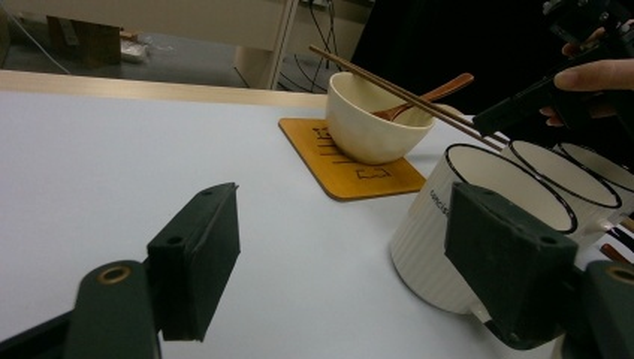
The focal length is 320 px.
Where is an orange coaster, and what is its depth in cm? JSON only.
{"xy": [350, 180], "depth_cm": 32.3}
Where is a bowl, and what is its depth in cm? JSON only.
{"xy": [373, 139], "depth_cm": 31.6}
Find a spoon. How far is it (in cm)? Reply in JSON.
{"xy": [447, 89], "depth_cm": 37.8}
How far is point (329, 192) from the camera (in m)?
0.30
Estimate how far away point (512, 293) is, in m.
0.07
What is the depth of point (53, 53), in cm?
159.9
